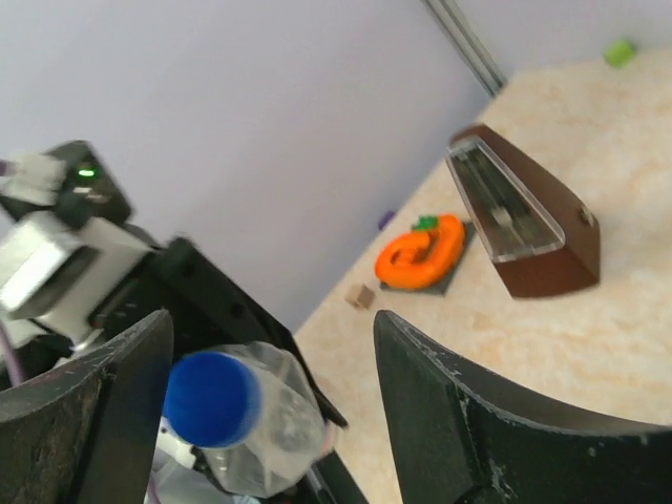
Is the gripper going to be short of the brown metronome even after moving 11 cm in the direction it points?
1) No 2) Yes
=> 2)
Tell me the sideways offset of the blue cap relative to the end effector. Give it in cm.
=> 1.9 cm to the left
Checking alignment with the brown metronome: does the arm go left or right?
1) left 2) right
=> 2)
